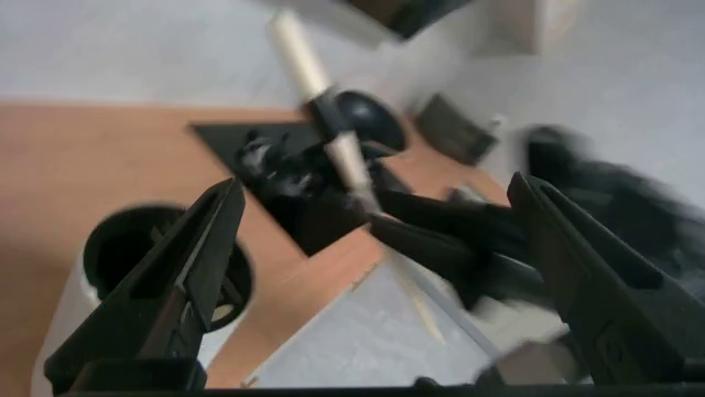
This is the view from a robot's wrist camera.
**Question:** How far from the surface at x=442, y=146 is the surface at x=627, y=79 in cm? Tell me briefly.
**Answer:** Approximately 78 cm.

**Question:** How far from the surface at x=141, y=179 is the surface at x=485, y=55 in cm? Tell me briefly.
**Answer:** Approximately 166 cm.

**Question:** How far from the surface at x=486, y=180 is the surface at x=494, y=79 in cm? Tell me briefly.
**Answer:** Approximately 49 cm.

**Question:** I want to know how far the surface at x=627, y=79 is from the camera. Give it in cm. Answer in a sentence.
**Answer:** It's about 142 cm away.

